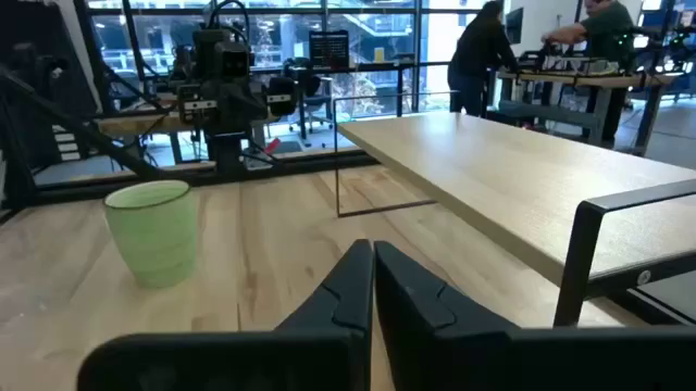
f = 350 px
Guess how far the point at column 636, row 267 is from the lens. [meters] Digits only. 0.153
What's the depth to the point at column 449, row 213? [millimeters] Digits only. 554
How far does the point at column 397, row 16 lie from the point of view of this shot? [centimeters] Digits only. 388.7
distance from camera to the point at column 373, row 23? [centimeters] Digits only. 386.3
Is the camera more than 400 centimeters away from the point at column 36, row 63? no
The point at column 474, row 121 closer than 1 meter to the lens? yes
